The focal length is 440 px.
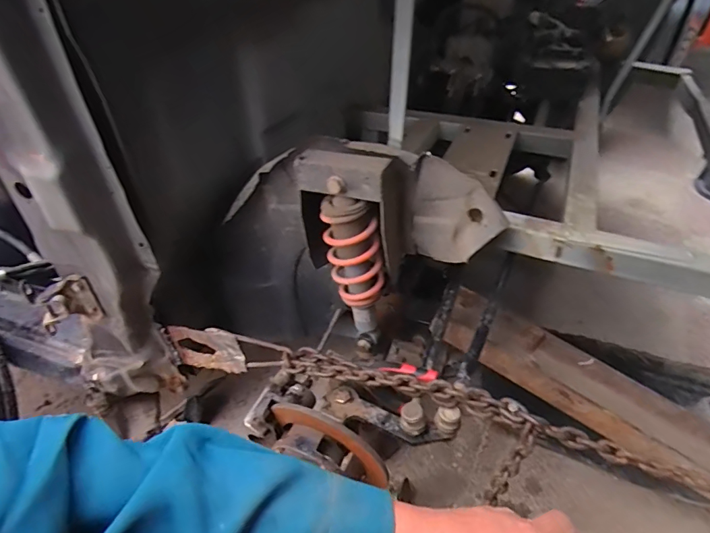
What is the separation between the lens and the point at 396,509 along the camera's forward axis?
0.335 m

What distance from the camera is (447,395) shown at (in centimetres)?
58.6

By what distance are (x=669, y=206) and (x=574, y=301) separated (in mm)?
768

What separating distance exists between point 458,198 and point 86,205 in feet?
1.580

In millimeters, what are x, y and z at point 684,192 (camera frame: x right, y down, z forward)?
(1269, -285, 1676)

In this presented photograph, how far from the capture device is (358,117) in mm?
905

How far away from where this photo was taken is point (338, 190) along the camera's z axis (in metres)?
0.570

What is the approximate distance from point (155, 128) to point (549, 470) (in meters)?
1.058

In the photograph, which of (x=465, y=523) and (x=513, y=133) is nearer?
(x=465, y=523)

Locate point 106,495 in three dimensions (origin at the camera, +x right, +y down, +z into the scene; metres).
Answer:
(-0.156, 0.143, 0.272)

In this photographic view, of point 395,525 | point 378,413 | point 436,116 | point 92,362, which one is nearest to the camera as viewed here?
point 395,525

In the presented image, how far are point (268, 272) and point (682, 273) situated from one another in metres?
0.632

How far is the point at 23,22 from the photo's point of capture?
44.1 cm

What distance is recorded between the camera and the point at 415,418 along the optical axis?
1.931 ft

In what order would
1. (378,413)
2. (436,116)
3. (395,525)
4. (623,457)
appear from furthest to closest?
1. (436,116)
2. (378,413)
3. (623,457)
4. (395,525)

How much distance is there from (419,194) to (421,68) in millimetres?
664

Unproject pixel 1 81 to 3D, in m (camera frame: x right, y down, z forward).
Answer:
(-0.379, -0.198, 0.468)

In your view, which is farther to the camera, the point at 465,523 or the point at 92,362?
the point at 92,362

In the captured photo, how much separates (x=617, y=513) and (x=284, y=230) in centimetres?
83.6

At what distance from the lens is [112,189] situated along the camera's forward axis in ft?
1.819

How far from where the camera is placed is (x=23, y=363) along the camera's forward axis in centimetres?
84.2

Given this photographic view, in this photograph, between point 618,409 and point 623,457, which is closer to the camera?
point 623,457

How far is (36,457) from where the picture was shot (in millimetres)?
256
